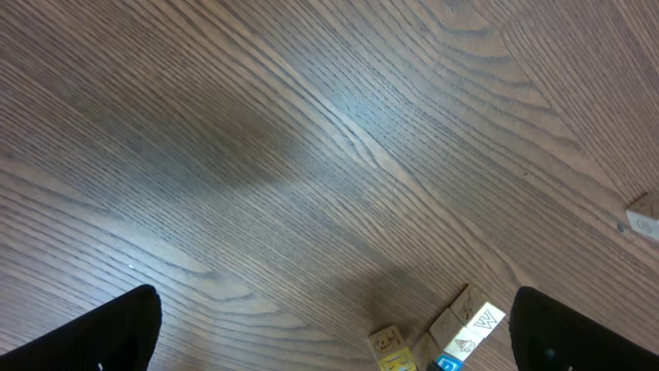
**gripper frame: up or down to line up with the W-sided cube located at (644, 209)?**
down

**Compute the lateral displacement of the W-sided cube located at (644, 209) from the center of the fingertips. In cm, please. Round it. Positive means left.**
-31

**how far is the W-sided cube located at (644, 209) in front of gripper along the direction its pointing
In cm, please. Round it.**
21

